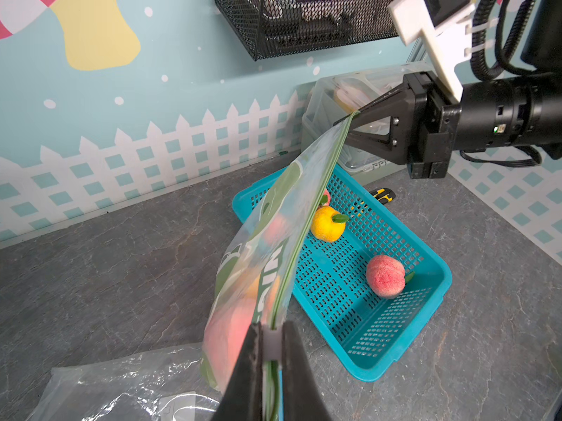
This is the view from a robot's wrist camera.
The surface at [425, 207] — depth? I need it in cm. 65.4 cm
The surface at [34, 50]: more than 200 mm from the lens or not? yes
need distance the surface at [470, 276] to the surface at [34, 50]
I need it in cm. 88.2 cm
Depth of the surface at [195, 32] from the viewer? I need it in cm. 40.7 cm
